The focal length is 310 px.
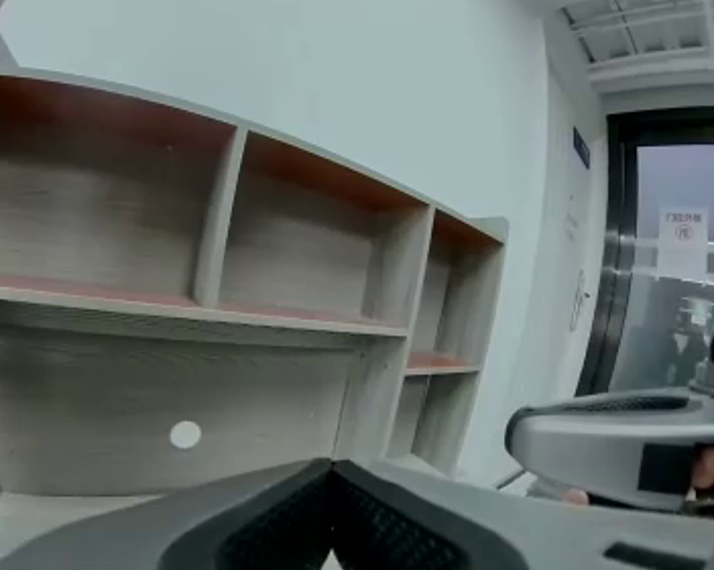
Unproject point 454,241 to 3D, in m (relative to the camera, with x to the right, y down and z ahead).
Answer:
(0.228, -0.104, 0.709)

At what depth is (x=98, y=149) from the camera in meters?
0.314

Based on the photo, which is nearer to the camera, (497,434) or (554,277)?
(497,434)

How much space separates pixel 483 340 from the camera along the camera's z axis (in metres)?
0.651

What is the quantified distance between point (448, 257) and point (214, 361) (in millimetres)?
572

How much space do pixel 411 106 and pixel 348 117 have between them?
183 millimetres

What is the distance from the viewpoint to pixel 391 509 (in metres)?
0.067

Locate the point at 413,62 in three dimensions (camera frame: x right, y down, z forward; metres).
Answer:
(0.136, -0.512, 0.631)

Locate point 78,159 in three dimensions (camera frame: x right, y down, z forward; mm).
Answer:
(-357, -174, 299)

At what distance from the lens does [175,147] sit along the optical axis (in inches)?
14.63

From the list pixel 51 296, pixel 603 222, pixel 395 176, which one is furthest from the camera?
pixel 603 222

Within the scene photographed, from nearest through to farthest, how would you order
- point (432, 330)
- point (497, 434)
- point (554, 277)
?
point (432, 330) < point (497, 434) < point (554, 277)

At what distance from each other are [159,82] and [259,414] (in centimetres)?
55.1

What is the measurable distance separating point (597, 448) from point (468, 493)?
0.214 feet

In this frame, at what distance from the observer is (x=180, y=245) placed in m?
0.395

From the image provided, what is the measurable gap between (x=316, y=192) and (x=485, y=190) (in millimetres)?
540

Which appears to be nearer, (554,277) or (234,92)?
(234,92)

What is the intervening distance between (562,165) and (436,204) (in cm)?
120.8

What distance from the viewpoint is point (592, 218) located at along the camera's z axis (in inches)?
65.03

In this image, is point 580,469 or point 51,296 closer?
point 580,469

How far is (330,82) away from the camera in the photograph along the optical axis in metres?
0.513

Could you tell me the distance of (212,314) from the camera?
1.005ft

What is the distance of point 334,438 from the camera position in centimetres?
59.0
